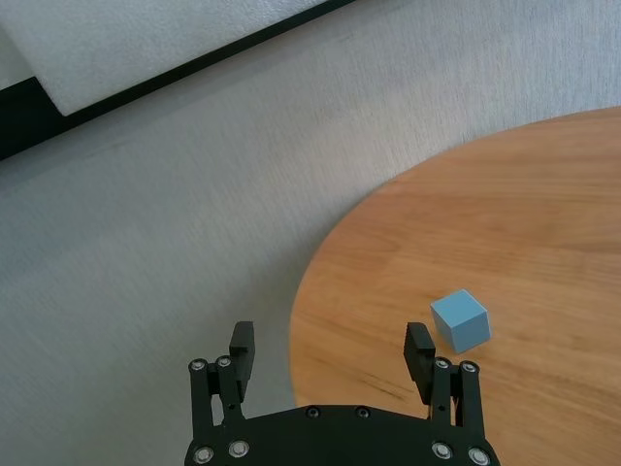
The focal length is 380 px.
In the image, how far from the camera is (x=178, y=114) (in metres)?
0.442

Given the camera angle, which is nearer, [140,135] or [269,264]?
[140,135]

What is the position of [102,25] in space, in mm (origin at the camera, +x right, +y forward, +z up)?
(-194, 359, 201)

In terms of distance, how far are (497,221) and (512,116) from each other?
0.298 meters

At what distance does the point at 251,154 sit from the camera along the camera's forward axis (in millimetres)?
490

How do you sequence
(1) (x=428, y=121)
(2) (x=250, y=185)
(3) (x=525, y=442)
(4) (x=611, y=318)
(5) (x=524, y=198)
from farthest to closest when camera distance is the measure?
(1) (x=428, y=121) > (2) (x=250, y=185) > (5) (x=524, y=198) > (4) (x=611, y=318) > (3) (x=525, y=442)

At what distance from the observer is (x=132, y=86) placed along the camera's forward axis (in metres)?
0.386

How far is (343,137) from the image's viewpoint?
52.3cm

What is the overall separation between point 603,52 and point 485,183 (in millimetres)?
380

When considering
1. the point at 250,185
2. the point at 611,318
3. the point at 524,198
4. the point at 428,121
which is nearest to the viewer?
the point at 611,318

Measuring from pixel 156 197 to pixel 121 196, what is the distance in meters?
0.040

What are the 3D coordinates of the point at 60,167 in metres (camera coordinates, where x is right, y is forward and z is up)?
(-0.275, 0.422, 0.078)

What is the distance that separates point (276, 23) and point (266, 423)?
1.379 feet

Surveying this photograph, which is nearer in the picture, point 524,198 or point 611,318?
point 611,318

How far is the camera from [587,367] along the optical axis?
0.247m

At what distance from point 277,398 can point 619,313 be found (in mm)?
532

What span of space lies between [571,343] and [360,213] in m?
0.303

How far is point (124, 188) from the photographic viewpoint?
1.491 feet

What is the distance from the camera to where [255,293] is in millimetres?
571

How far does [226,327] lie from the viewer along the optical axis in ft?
1.892

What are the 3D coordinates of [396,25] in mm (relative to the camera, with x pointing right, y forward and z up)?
(116, 487, 272)

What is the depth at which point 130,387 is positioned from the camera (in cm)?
56.1

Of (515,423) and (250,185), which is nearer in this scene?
(515,423)
